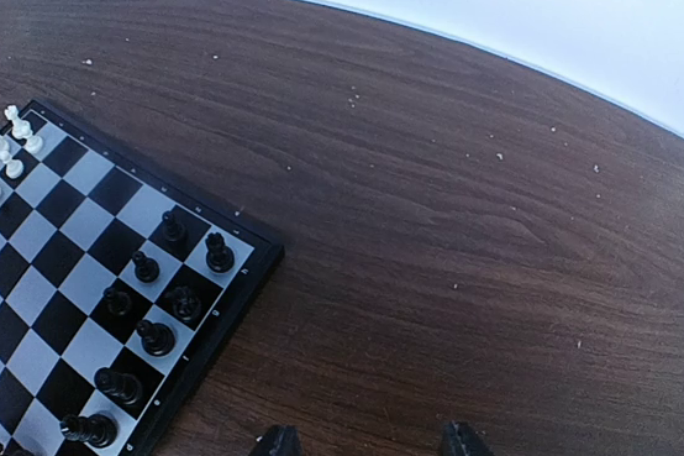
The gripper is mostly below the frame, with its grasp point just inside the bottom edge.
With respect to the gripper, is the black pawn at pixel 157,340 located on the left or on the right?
left

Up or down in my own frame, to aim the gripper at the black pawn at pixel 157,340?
down

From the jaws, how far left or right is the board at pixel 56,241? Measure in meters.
left: 0.210 m

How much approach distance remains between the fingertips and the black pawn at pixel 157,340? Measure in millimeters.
99 mm

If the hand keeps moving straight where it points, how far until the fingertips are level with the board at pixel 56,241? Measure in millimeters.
143 mm

